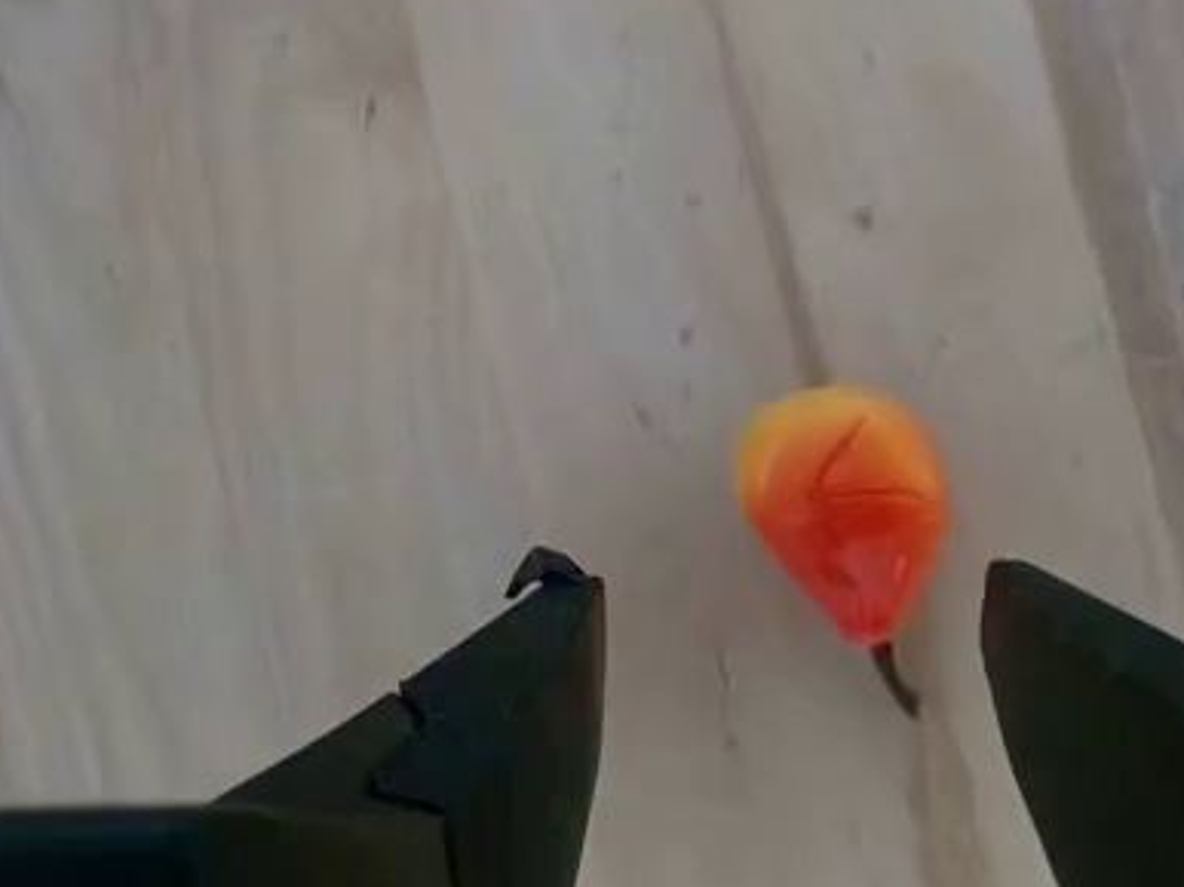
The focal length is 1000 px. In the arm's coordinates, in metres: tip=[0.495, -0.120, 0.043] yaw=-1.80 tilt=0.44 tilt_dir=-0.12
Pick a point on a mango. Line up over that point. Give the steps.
Mango: at (848, 504)
Spot straight below the gripper: (784, 584)
Error right in the image ≈ 0.008 m
Error up in the image ≈ 0.011 m
Image right, in the arm's axes = (cos(yaw), sin(yaw)) = (cos(-1.80), sin(-1.80)) = (-0.227, -0.974)
Image up, in the arm's axes = (-sin(yaw), cos(yaw)) = (0.974, -0.227)
Move = error right × image right + error up × image up = 0.008 × (-0.227, -0.974) + 0.011 × (0.974, -0.227) = (0.009, -0.010) m
New position = tip + move = (0.495, -0.120) + (0.009, -0.010) = (0.504, -0.130) m
Distance to move = √(0.009² + (-0.010)²) = 0.013 m
Lined up to begin with (within 0.02 m)? 0.013 < 0.02, so yes
